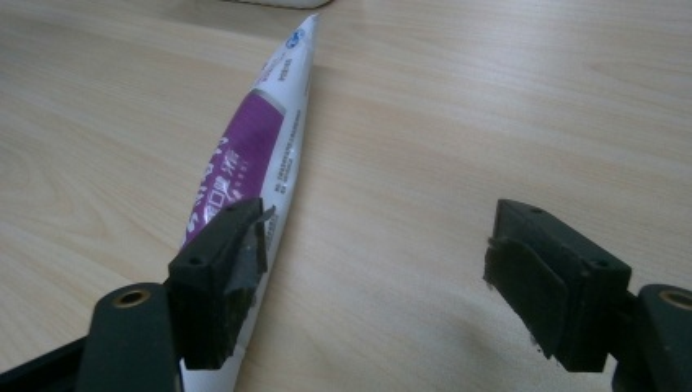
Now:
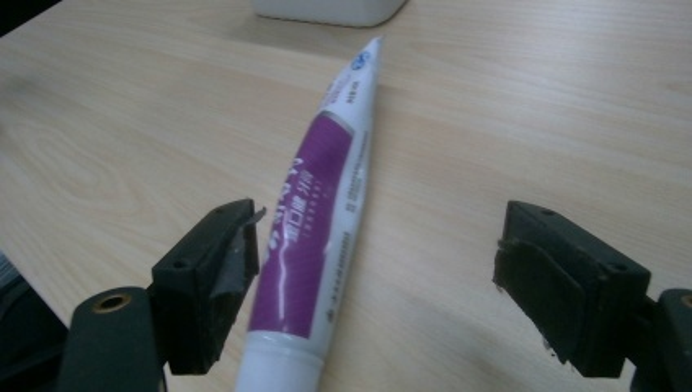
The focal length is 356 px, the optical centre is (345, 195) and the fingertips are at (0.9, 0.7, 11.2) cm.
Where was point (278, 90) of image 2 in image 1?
[213, 72]
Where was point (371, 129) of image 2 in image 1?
[304, 108]
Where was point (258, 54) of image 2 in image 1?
[195, 35]
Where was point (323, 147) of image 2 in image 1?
[252, 127]
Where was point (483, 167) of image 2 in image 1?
[419, 146]
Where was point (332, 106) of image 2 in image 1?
[263, 85]
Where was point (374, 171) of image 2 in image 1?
[306, 152]
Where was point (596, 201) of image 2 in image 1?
[525, 177]
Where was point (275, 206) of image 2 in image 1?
[197, 188]
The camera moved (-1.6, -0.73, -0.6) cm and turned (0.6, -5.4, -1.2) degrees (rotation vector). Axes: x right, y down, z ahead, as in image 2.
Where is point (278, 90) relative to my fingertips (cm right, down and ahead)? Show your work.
In image 1: (213, 72)
Lens distortion: small
With the camera's turn undone = (213, 72) rotated by (-0.6, 5.4, 1.2) degrees = (253, 77)
Disparity in x = 253 − 278 = -25 px
Pixels from centre = 253 − 345 = -92 px
Depth = (focal length × move right − pixels from centre × move ahead) ÷ disparity = (356 × (-1.6) − (-92) × (-0.6)) ÷ (-25) = (-569.6 − 55.2) ÷ (-25) = -624.8 ÷ (-25) = 25.0 cm
Right of the camera = (x − centre x) × depth ÷ focal length = (278 − 345) × 25.0 ÷ 356 = -4.7 cm
Down from the camera = (y − centre y) × depth ÷ focal length = (90 − 195) × 25.0 ÷ 356 = -7.4 cm
From the fingertips = (right, down, depth) − fingertips = (-4.7, -7.4, 25.0) − (0.9, 0.7, 11.2) = (-5.6, -8.1, 13.8) cm
Is that point where the fingertips would close? no
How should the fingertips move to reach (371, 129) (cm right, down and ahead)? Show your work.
In image 1: (304, 108)
Lens distortion: small
With the camera's turn undone = (304, 108) rotated by (-0.6, 5.4, 1.2) degrees = (340, 112)
Disparity in x = 340 − 371 = -31 px
Pixels from centre = 340 − 345 = -5 px
Depth = (focal length × move right − pixels from centre × move ahead) ÷ disparity = (356 × (-1.6) − (-5) × (-0.6)) ÷ (-31) = (-569.6 − 3) ÷ (-31) = -572.6 ÷ (-31) = 18.5 cm
Right of the camera = (x − centre x) × depth ÷ focal length = (371 − 345) × 18.5 ÷ 356 = 1.4 cm
Down from the camera = (y − centre y) × depth ÷ focal length = (129 − 195) × 18.5 ÷ 356 = -3.4 cm
From the fingertips = (right, down, depth) − fingertips = (1.4, -3.4, 18.5) − (0.9, 0.7, 11.2) = (0.5, -4.1, 7.3) cm
Is that point where the fingertips would close? no
